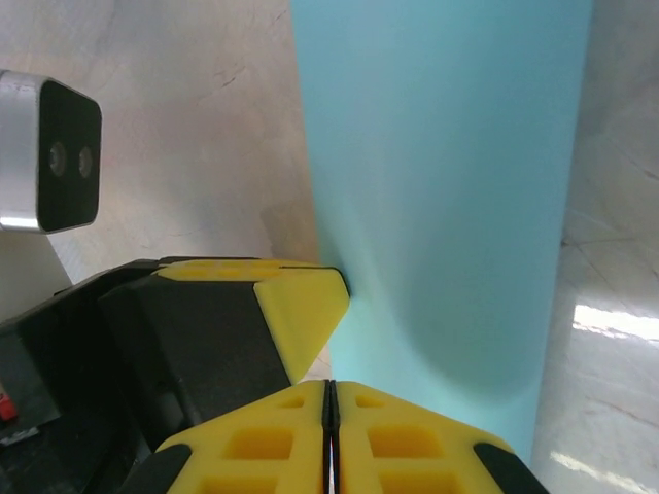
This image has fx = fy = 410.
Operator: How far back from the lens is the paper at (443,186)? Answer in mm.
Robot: Around 112 mm
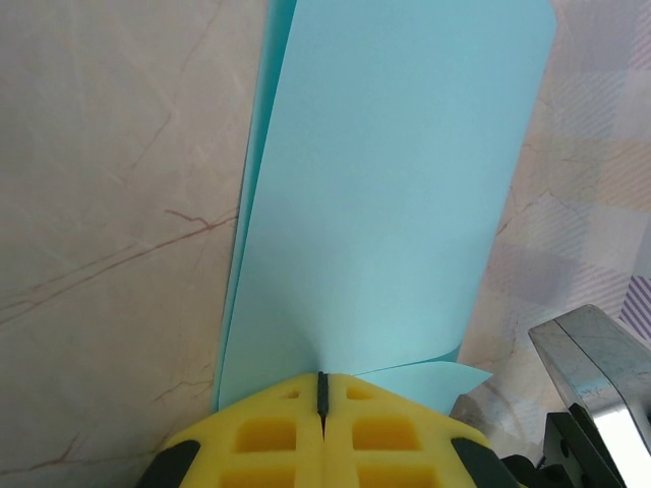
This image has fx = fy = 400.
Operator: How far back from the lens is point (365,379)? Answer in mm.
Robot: Around 107 mm
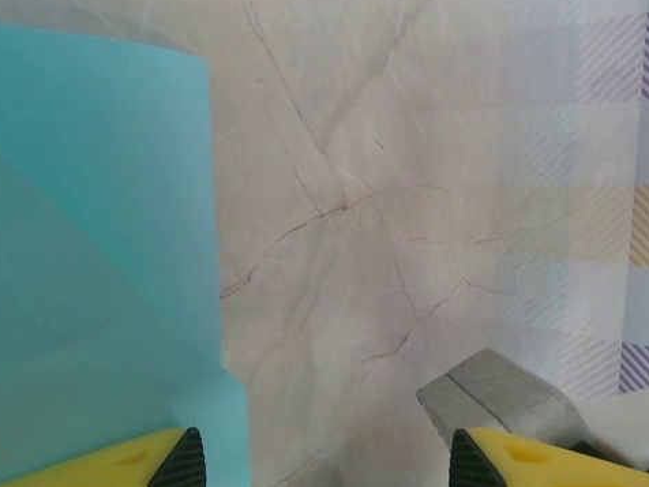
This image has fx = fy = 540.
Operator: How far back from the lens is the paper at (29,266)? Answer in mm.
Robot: Around 74 mm
